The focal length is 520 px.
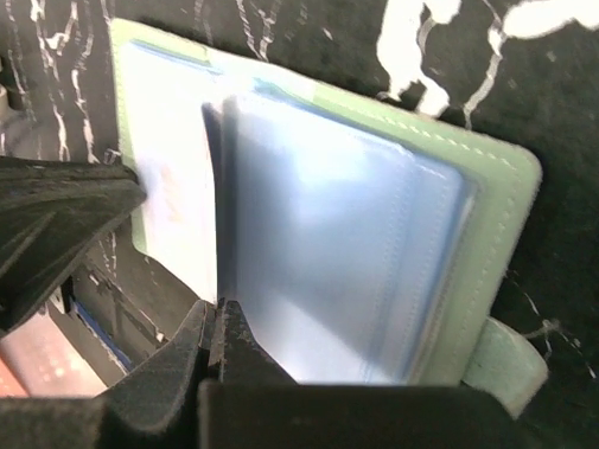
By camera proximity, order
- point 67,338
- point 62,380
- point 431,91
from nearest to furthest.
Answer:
point 431,91
point 67,338
point 62,380

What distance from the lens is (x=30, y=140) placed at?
1.029 ft

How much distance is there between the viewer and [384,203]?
12.8cm

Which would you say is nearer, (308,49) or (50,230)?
(308,49)

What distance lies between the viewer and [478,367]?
12.9 cm

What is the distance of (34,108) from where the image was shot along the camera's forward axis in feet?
0.947

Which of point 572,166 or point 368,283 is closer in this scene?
point 572,166

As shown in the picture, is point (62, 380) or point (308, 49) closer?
point (308, 49)

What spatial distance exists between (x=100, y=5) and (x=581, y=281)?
0.637ft

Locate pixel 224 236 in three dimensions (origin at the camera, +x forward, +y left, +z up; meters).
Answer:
(0.184, 0.027, -0.004)

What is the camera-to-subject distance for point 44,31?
0.246m

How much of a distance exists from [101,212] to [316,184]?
100 mm

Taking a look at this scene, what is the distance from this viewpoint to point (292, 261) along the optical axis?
0.524 feet

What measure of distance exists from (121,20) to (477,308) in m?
0.161

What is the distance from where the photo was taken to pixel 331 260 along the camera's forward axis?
147 mm

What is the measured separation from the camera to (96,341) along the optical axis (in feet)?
1.156

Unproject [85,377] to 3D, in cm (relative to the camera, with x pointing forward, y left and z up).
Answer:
(41.5, 18.2, -13.1)

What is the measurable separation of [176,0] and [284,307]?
0.107 meters

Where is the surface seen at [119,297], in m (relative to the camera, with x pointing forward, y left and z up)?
(0.304, 0.111, -0.045)

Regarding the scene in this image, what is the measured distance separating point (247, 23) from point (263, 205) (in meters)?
0.054

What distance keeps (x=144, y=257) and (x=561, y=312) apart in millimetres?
190

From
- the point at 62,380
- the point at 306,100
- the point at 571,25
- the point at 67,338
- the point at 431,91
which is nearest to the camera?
the point at 571,25

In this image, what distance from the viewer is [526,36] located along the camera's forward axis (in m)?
0.103
